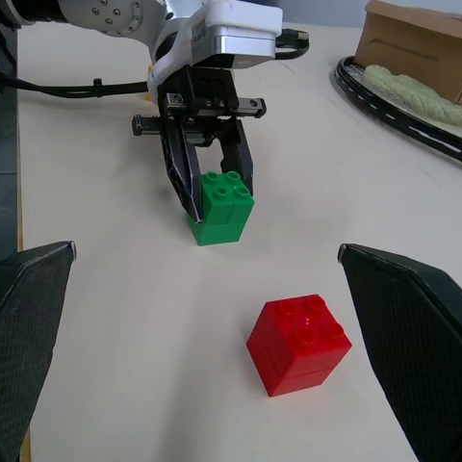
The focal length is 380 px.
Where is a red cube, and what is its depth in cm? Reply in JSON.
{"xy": [299, 345], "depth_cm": 15.4}
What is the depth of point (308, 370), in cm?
16.1
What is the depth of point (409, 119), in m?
0.43
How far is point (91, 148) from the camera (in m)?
0.32
